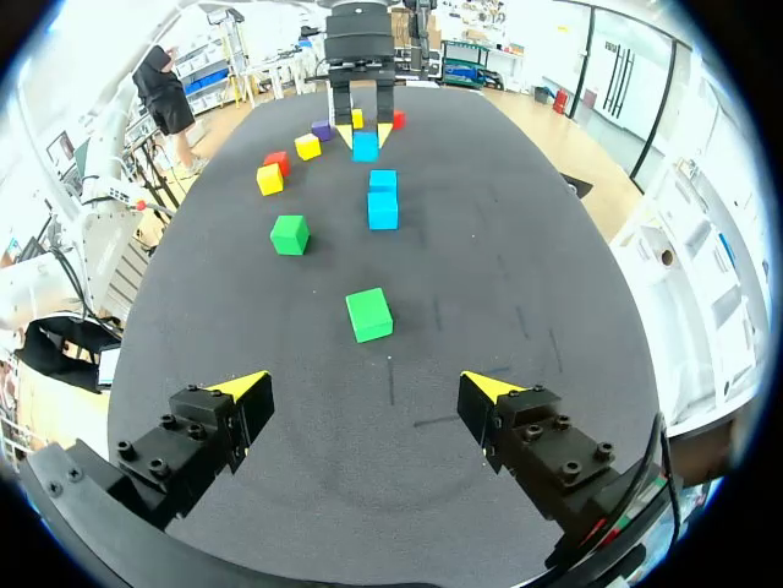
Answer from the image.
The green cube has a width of 3.1 centimetres.
